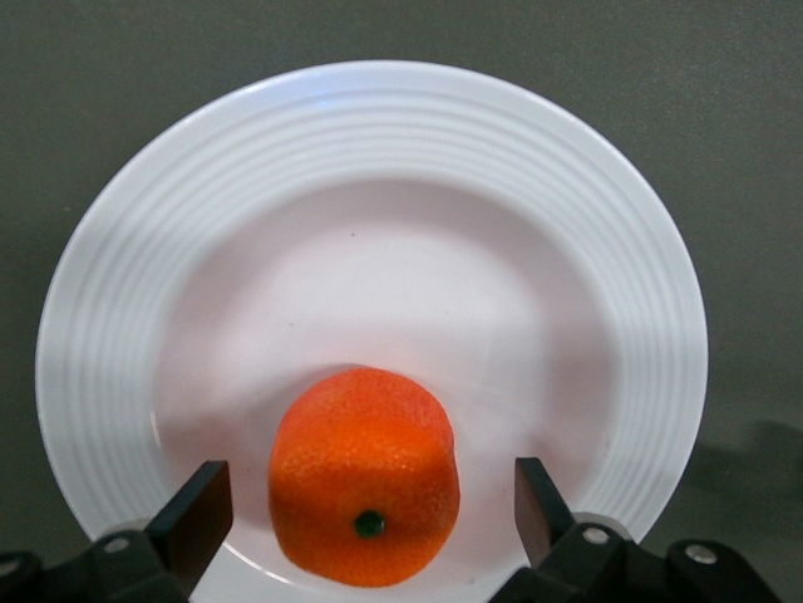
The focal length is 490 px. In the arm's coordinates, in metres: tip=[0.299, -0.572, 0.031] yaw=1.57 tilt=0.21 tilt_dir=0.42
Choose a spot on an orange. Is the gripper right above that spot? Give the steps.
Orange: pixel (364, 489)
Going straight down, the gripper lands at: (374, 490)
Gap right in the picture ≈ -0.002 m
Gap up in the picture ≈ 0.020 m
Picture right, in the arm's axes = (cos(yaw), sin(yaw)) = (cos(1.57), sin(1.57)) = (0.001, 1.000)
Picture up, in the arm's axes = (-sin(yaw), cos(yaw)) = (-1.000, 0.001)
Move = gap right · picture right + gap up · picture up = -0.002 · (0.001, 1.000) + 0.020 · (-1.000, 0.001) = (-0.020, -0.002) m
New position = tip + move = (0.299, -0.572) + (-0.020, -0.002) = (0.279, -0.574) m
Distance to move = √((-0.020)² + (-0.002)²) = 0.02010 m
Lined up (within 0.02 m)? 0.02010 ≥ 0.02, so no
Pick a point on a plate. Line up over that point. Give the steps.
Plate: pixel (419, 220)
Going straight down, the gripper lands at: (374, 490)
Gap right in the picture ≈ 0.019 m
Gap up in the picture ≈ 0.088 m
Picture right, in the arm's axes = (cos(yaw), sin(yaw)) = (cos(1.57), sin(1.57)) = (0.001, 1.000)
Picture up, in the arm's axes = (-sin(yaw), cos(yaw)) = (-1.000, 0.001)
Move = gap right · picture right + gap up · picture up = 0.019 · (0.001, 1.000) + 0.088 · (-1.000, 0.001) = (-0.088, 0.019) m
New position = tip + move = (0.299, -0.572) + (-0.088, 0.019) = (0.211, -0.553) m
Distance to move = √((-0.088)² + 0.019²) = 0.090 m
Lined up before the move (within 0.02 m)? 0.090 ≥ 0.02, so no
